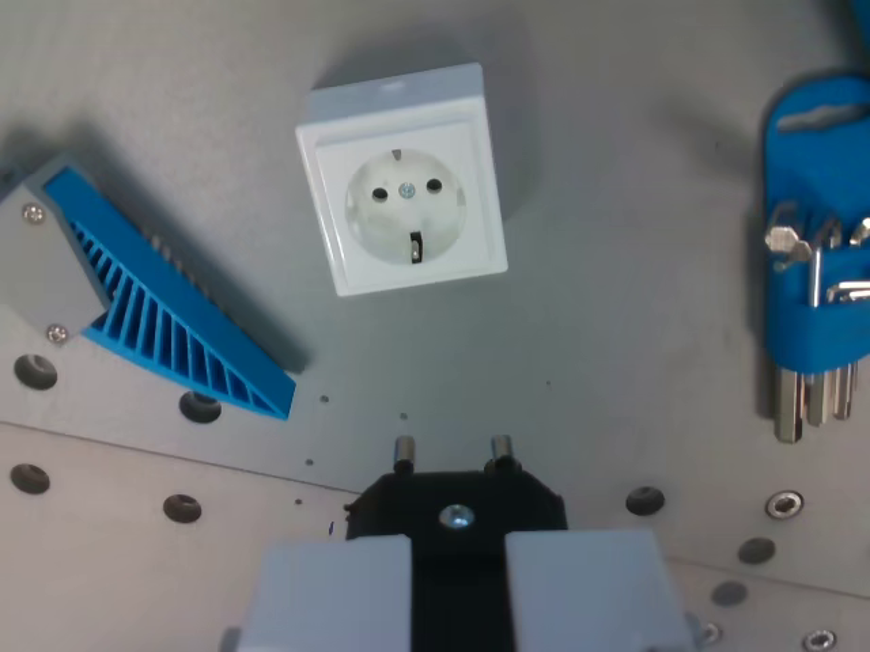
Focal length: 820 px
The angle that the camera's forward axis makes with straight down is 29 degrees.
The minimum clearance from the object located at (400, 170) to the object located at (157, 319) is 2.3 in.
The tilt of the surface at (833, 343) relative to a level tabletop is 11 degrees.
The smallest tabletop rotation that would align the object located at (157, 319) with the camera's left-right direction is 53 degrees.
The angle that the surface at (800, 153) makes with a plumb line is 82 degrees.
